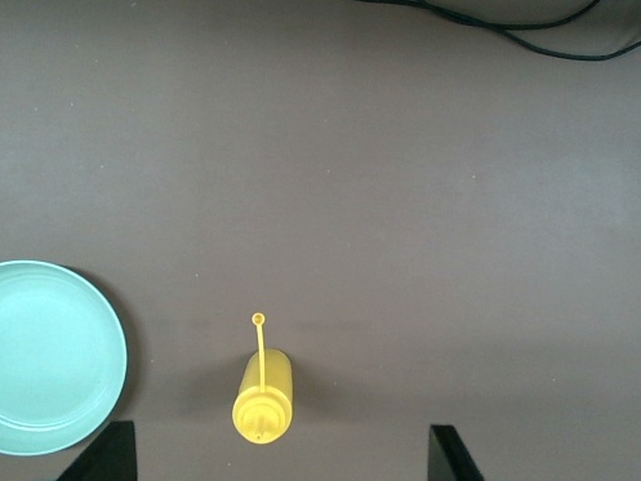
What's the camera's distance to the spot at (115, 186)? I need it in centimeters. 52.4 cm
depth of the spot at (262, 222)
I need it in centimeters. 53.3 cm
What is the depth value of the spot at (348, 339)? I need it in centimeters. 53.8 cm
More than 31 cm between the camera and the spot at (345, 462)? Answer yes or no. Yes
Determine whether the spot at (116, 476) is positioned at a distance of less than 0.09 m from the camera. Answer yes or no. No
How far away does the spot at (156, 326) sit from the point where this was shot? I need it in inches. 20.7 in
